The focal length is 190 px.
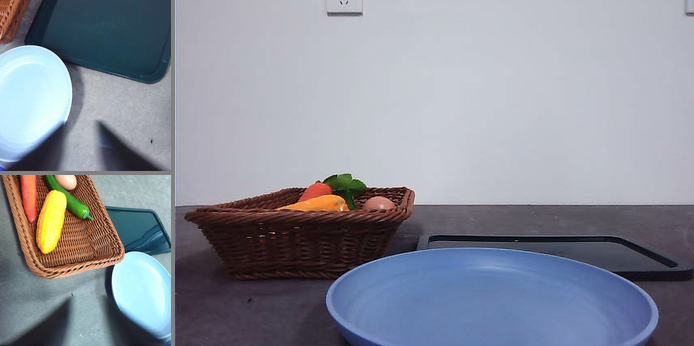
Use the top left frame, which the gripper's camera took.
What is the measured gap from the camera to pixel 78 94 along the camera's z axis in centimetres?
31.7

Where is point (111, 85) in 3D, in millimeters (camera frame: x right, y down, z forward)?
(42, 0, 304)

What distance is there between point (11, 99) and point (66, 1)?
217mm

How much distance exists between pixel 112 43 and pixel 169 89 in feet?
0.38

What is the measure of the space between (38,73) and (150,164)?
0.30 metres

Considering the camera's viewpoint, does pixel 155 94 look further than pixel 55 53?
No

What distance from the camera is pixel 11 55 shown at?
35.3 centimetres

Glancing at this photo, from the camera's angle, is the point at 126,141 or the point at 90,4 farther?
the point at 90,4

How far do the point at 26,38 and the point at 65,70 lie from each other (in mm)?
125

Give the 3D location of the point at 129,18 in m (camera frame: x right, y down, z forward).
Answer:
(0.074, -0.114, 0.321)

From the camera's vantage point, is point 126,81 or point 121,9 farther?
point 121,9

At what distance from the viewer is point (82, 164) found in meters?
0.28

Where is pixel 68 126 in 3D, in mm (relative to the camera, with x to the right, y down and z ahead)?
(-27, 66, 306)

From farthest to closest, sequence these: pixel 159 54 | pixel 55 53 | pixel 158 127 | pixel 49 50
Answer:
1. pixel 55 53
2. pixel 49 50
3. pixel 159 54
4. pixel 158 127

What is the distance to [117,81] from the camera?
0.30 metres

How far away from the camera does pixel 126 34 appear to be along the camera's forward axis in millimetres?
316

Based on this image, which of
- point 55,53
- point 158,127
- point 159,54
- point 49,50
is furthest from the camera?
point 55,53

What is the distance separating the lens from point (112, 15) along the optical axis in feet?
1.09

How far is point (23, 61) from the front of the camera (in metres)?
0.36

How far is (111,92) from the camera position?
30.2 cm

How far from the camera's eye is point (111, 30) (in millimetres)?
326

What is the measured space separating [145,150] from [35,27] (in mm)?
298

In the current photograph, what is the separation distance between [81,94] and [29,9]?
0.746 ft
